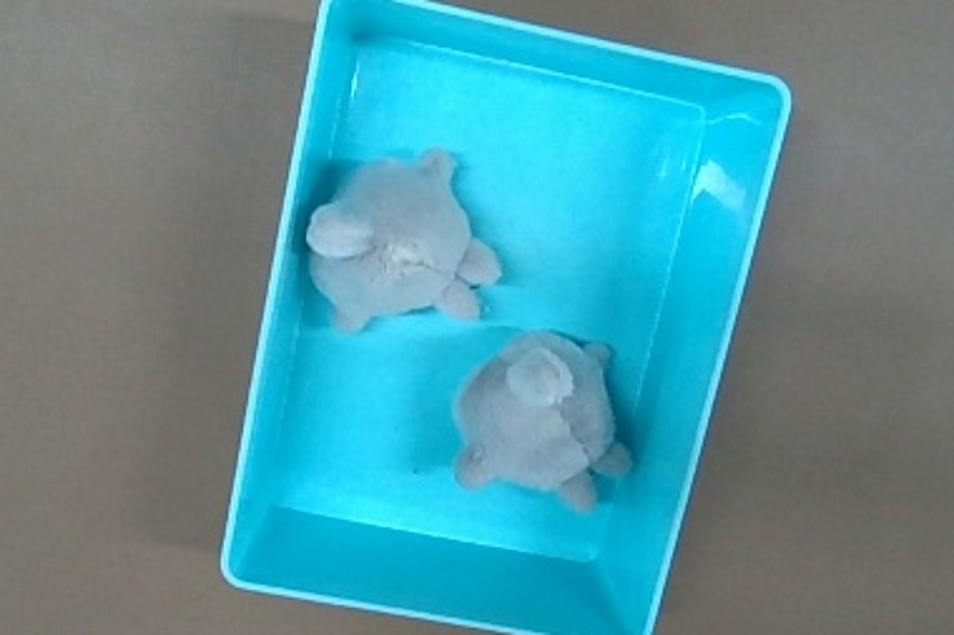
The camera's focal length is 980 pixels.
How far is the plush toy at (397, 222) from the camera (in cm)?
54.5
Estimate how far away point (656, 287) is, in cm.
61.3
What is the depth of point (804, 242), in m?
0.611
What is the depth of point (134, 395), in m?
0.610
